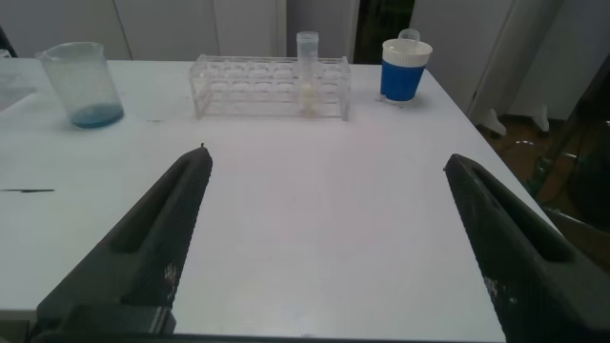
Q: How far off is point (x=16, y=21) from whoever took this picture (centimeters)? Reply in plain English.
A: Judging by eye, point (x=16, y=21) is 117.5 cm from the camera.
Q: How far is point (x=296, y=20) from me, looking through this camera (centimeters)? Reply in plain English.
A: The z-distance from the camera to point (x=296, y=20) is 125.9 cm.
Q: Determine whether point (x=139, y=55) or point (x=272, y=35) is closer to the camera. Reply in plain English.
A: Between point (x=139, y=55) and point (x=272, y=35), the one more in the foreground is point (x=272, y=35).
Q: Estimate the real-world distance between point (x=296, y=20) and point (x=580, y=153). I need it in centimeters. Reply in plain English.
A: Going straight from point (x=296, y=20) to point (x=580, y=153) covers 138.1 cm.
Q: Is point (x=580, y=153) farther from the camera than point (x=421, y=261), or is it the other way around? Reply in plain English.
A: Comparing point (x=580, y=153) with point (x=421, y=261), the object at greater depth is point (x=580, y=153).
Q: What's the camera depth reading for point (x=393, y=214) (centimeters)? Reply in plain English.
A: The camera depth at point (x=393, y=214) is 33.3 cm.
